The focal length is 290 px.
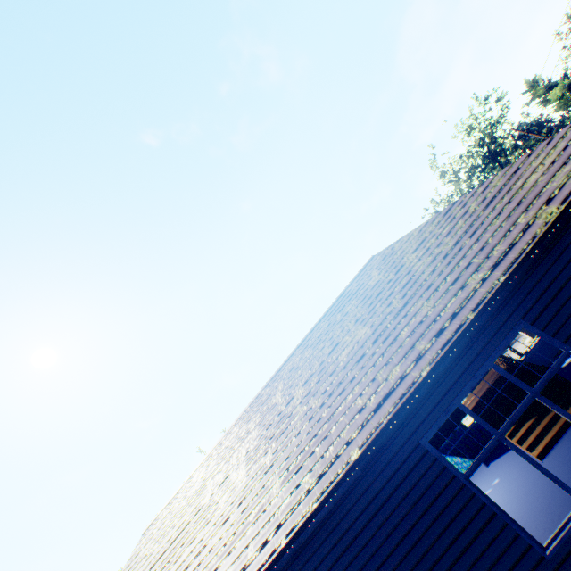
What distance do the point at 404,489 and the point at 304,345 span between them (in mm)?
6662

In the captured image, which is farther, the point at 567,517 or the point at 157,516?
the point at 157,516

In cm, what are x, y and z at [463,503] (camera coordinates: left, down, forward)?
(-292, 358, 469)

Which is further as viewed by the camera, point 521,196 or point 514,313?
point 521,196

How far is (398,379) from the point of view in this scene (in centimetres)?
577

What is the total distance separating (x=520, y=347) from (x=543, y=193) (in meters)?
22.0

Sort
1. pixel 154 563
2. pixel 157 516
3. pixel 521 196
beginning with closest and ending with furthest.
pixel 521 196, pixel 154 563, pixel 157 516

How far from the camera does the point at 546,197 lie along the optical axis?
586 cm

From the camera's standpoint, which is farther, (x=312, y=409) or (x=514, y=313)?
(x=312, y=409)

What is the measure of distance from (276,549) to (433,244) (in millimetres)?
8281

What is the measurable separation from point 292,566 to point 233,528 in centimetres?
222

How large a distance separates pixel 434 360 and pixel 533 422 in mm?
6810

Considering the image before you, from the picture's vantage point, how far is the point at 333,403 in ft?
23.2

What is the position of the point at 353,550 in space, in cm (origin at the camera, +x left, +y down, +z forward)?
(-121, 468, 505)

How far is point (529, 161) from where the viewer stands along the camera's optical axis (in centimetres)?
726

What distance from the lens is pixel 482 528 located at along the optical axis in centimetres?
450

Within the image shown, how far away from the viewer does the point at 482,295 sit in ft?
17.9

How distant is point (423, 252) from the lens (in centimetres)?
863

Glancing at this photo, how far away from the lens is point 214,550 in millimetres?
6926

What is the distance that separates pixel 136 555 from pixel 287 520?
9.54 metres

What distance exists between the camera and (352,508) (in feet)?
17.2

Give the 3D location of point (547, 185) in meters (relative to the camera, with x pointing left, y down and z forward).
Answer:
(-5.59, -2.14, 6.09)

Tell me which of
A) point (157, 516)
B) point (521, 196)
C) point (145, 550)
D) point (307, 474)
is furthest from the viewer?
point (157, 516)
